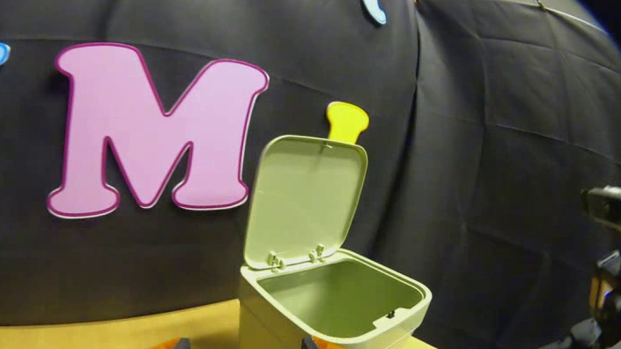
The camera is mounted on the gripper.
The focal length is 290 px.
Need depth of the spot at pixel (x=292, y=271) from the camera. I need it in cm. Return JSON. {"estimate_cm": 35.8}
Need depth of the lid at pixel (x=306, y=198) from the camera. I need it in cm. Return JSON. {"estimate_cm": 35.8}
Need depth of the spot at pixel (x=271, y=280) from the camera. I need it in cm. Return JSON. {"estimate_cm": 33.6}
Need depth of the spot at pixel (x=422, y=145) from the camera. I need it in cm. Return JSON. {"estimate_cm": 88.4}
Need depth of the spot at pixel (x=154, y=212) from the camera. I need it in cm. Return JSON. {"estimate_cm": 38.5}
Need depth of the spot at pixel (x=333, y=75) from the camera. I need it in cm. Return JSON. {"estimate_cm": 58.8}
